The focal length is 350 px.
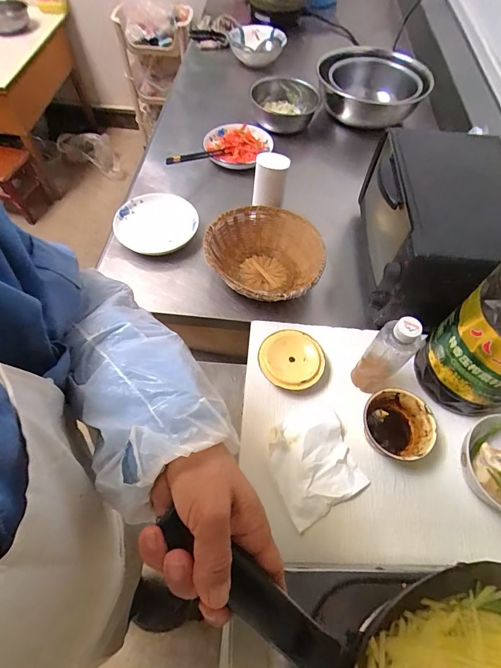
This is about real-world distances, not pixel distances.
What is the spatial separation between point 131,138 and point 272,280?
190.8cm

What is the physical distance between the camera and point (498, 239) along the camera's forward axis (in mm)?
588

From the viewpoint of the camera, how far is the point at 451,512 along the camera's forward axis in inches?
20.36

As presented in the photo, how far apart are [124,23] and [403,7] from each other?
1.22 m

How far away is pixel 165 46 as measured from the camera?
1531mm

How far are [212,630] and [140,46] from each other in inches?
91.55

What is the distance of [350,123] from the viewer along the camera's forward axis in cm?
108.4

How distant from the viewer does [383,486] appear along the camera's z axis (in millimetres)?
530

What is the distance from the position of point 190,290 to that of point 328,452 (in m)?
0.41

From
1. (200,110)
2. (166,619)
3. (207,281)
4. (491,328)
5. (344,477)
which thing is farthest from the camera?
(200,110)

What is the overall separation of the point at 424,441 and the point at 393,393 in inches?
3.22

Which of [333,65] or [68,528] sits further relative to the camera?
[333,65]

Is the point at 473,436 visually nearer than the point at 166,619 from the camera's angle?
Yes

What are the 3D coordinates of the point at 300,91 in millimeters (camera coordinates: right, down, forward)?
(155, -745, 1062)

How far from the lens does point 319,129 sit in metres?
1.05

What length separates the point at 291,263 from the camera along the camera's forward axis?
770 mm

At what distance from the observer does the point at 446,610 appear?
318 mm

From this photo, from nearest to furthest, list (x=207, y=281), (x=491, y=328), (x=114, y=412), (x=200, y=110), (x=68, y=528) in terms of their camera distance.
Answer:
(x=68, y=528)
(x=114, y=412)
(x=491, y=328)
(x=207, y=281)
(x=200, y=110)

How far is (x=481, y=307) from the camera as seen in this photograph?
0.46 m

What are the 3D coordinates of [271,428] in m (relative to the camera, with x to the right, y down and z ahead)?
(0.033, 0.148, 0.544)

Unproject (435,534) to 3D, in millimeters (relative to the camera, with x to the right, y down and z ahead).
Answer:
(267, 290, 501)

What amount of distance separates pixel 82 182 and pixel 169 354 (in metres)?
2.18

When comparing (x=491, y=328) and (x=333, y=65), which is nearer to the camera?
(x=491, y=328)
